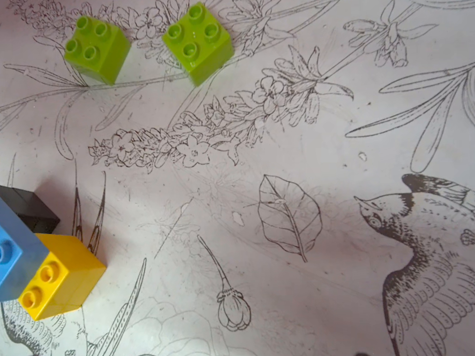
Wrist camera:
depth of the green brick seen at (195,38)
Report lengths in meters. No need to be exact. 0.19 m
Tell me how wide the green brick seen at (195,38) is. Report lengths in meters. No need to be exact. 0.03 m
